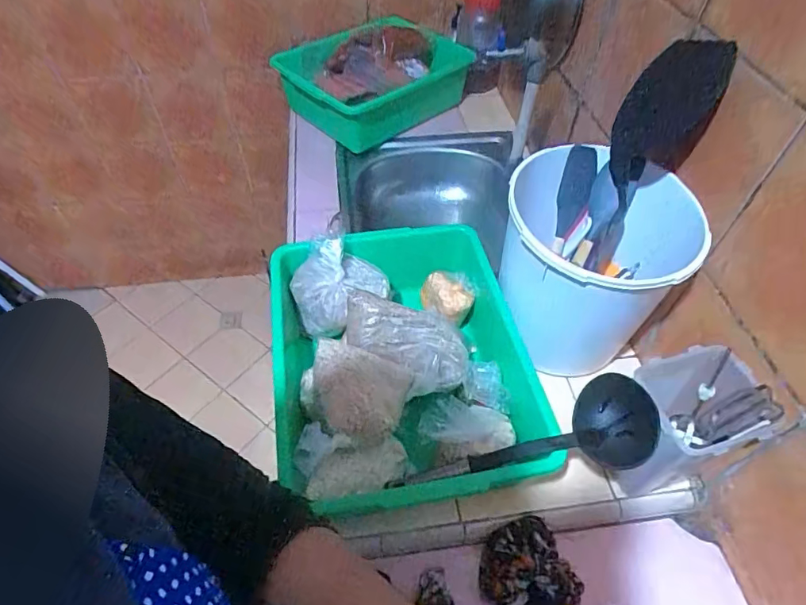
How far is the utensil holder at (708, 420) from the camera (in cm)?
57.9
